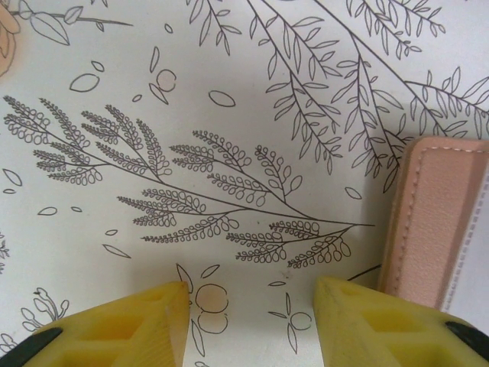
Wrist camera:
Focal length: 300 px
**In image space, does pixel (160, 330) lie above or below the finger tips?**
Below.

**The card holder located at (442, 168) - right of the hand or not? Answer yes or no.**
Yes.

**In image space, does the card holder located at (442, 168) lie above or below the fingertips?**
Above.

